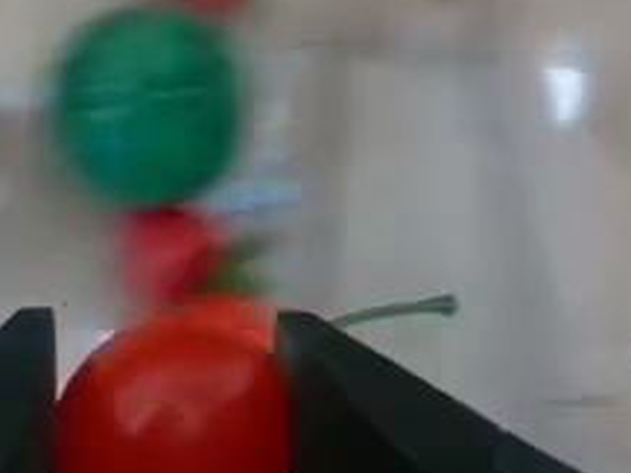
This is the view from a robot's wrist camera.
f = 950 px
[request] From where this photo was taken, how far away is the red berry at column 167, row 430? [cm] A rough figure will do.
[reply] 9
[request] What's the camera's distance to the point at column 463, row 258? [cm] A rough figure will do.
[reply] 35
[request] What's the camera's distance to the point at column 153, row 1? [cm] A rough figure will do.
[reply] 33
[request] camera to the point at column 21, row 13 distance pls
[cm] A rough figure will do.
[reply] 31
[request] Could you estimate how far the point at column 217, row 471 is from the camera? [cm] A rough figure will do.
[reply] 9
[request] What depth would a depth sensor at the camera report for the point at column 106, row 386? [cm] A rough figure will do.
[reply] 9
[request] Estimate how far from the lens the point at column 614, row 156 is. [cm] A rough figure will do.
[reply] 39
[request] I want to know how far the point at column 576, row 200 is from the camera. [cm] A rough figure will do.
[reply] 38
